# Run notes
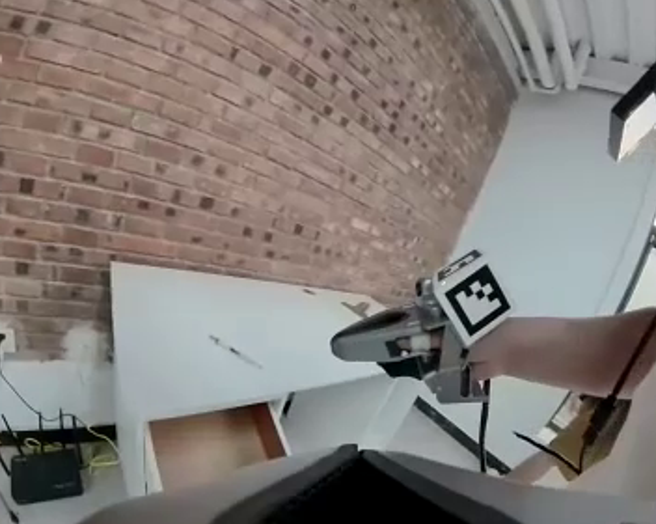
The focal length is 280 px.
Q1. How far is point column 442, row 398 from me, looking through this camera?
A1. About 10.6 in

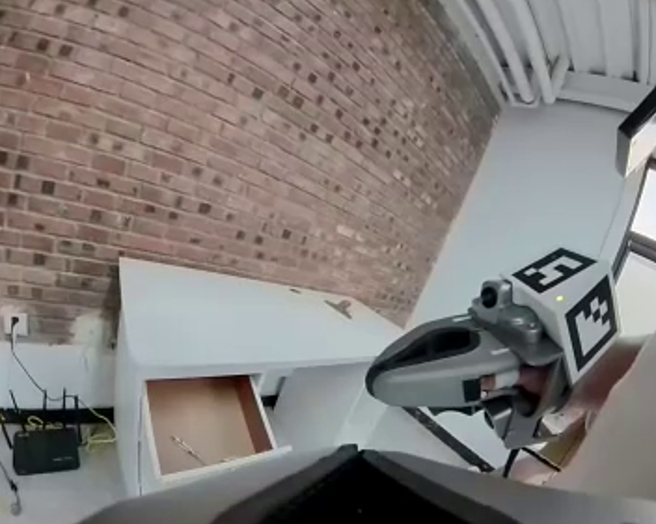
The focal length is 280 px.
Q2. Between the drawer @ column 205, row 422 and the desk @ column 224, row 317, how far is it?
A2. About 11.7 in

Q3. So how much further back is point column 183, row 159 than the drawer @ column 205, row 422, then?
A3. About 12.2 in

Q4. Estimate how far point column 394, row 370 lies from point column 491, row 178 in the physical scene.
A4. About 88.7 in

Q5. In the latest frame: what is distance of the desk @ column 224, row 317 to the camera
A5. About 30.8 in

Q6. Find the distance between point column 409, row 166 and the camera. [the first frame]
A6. About 55.8 in

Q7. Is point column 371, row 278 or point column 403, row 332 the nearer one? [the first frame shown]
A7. Point column 403, row 332

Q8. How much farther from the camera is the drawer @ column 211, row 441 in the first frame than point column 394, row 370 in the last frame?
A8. 14.9 in

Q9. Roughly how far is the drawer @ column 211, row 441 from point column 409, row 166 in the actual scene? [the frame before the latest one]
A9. About 56.5 in

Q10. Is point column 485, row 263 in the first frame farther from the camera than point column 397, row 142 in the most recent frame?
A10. Nope

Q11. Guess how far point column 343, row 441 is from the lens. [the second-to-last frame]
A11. About 43.0 in

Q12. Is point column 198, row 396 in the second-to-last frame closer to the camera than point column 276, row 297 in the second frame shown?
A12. Yep

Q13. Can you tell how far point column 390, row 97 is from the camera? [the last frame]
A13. About 54.1 in

